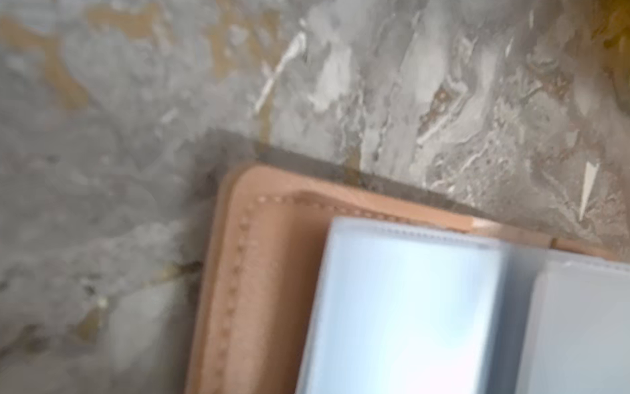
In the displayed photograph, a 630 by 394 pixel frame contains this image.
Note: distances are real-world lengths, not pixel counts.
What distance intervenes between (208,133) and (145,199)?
0.013 metres

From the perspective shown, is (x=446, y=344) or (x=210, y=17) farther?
(x=446, y=344)

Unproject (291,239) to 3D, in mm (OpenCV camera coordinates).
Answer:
(-4, 7, 77)

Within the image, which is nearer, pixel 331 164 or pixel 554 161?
pixel 331 164

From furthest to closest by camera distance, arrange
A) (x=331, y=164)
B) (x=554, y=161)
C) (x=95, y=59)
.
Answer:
(x=554, y=161)
(x=331, y=164)
(x=95, y=59)

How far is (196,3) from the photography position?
6.8 cm

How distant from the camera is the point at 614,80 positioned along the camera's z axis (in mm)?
146

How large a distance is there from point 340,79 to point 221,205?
30 millimetres

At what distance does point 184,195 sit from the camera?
6.9 centimetres

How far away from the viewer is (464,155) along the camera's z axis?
4.09 inches

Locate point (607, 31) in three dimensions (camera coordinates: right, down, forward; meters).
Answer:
(0.095, -0.050, 0.138)

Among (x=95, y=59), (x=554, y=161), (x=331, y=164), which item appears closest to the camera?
(x=95, y=59)

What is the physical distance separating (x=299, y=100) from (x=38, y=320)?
4.7 cm

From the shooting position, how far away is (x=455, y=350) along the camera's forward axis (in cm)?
10.2

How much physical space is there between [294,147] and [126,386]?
0.042 m

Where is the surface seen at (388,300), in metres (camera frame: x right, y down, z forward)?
(0.015, 0.020, 0.089)

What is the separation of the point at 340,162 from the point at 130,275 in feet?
0.127

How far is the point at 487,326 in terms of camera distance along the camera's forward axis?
0.110 metres

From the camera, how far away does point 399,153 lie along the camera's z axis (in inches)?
3.62

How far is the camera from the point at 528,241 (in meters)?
0.125

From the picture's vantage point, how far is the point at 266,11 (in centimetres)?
7.3
